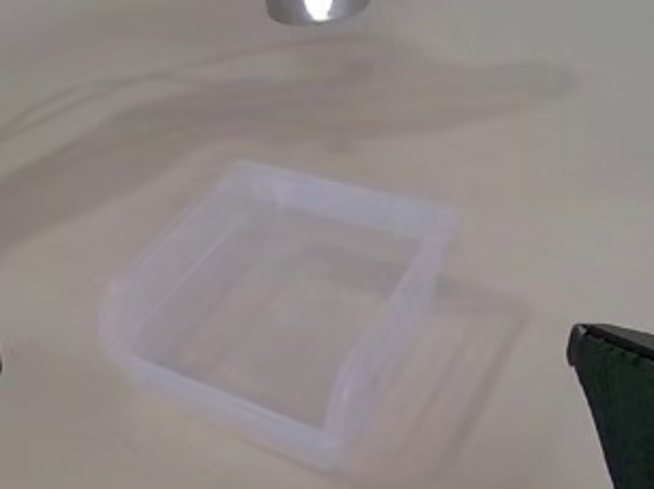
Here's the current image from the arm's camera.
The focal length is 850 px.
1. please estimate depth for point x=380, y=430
Roughly 12 in
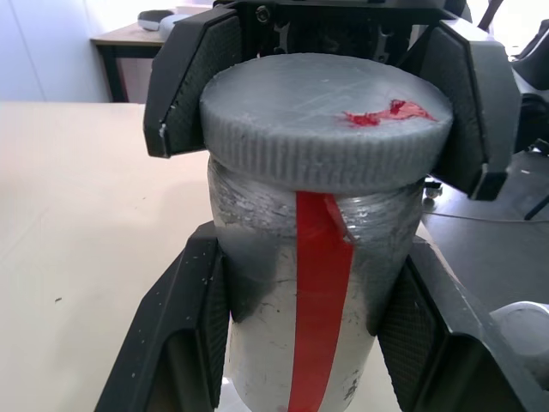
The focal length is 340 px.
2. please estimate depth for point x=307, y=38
Roughly 4 in
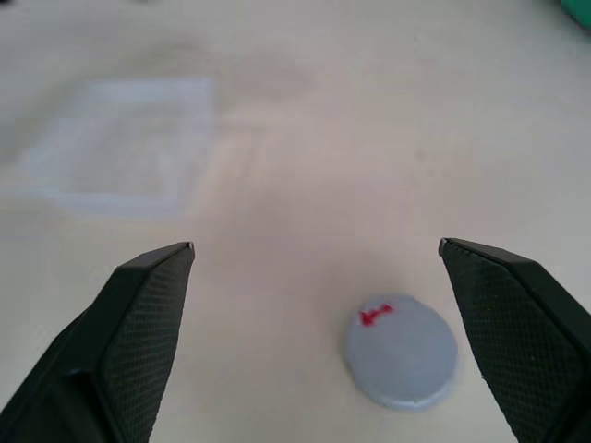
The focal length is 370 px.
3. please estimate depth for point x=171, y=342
Roughly 3 in
